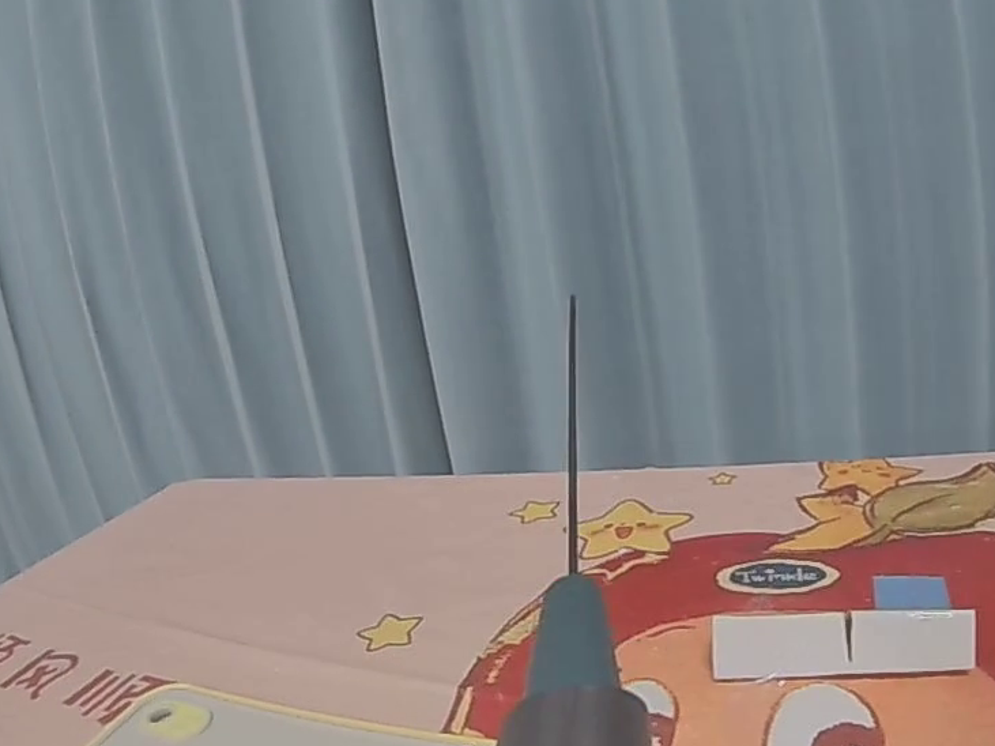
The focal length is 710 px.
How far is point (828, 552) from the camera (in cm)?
39.1
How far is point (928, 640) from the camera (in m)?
0.273
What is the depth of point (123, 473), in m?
1.473
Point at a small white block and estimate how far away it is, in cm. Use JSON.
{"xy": [802, 643], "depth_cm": 29.0}
